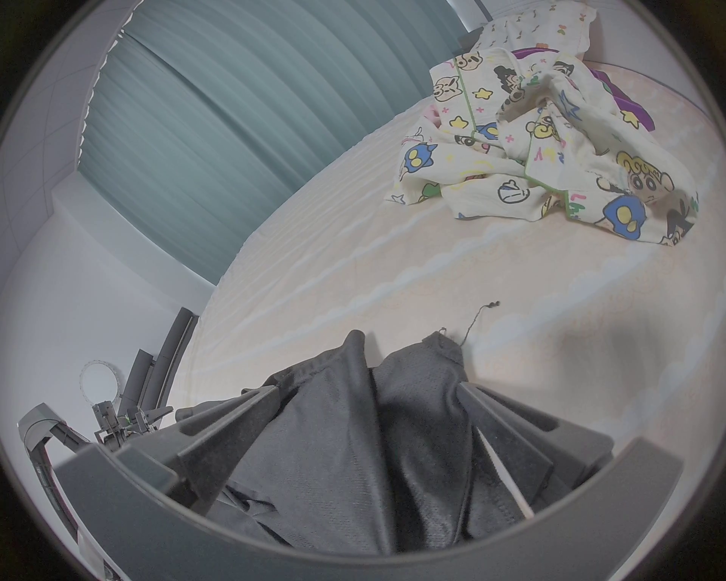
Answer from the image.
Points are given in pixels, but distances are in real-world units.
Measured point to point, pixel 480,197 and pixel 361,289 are 14 centimeters apart.
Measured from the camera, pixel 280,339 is 25 centimeters away.
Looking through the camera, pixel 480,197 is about 14 centimeters away.
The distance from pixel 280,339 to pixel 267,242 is 55 centimeters.
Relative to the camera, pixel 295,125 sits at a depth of 104 centimeters.
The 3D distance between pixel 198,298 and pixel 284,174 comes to 180 centimeters.
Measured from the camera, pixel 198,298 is 192 centimeters away.
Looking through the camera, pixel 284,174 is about 130 centimeters away.
